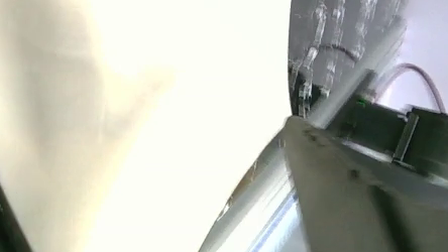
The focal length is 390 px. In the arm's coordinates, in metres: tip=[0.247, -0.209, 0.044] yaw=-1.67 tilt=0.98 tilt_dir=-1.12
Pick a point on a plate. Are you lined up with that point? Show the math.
Plate: at (115, 32)
Where the gripper would land, going straight down: (116, 99)
Gap right in the image ≈ 0.000 m
Gap up in the image ≈ 0.030 m
Image right, in the arm's axes = (cos(yaw), sin(yaw)) = (cos(-1.67), sin(-1.67)) = (-0.099, -0.995)
Image up, in the arm's axes = (-sin(yaw), cos(yaw)) = (0.995, -0.099)
Move = gap right * image right + gap up * image up = 0.000 * (-0.099, -0.995) + 0.030 * (0.995, -0.099) = (0.030, -0.003) m
Target = tip + move = (0.247, -0.209) + (0.030, -0.003) = (0.277, -0.212) m
Distance to move = sqrt(0.030^2 + (-0.003)^2) = 0.030 m
Lined up (within 0.02 m)? 0.030 >= 0.02, so no
